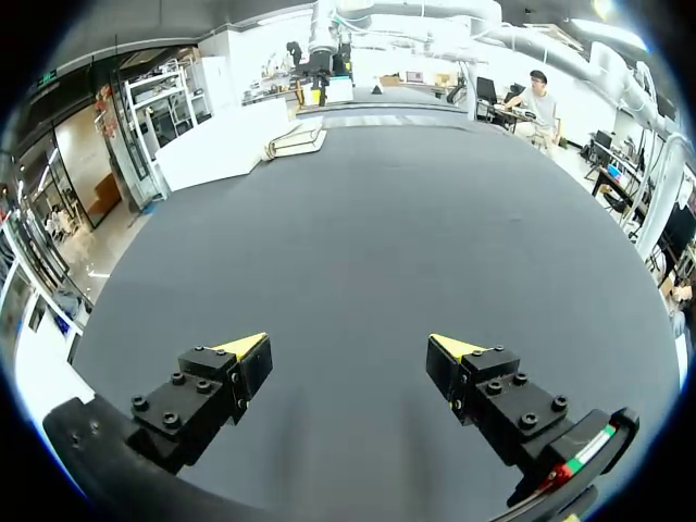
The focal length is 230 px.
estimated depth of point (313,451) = 141mm
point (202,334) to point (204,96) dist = 4822mm
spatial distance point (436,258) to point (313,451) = 256mm
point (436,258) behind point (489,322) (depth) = 71mm
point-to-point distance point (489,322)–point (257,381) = 228mm
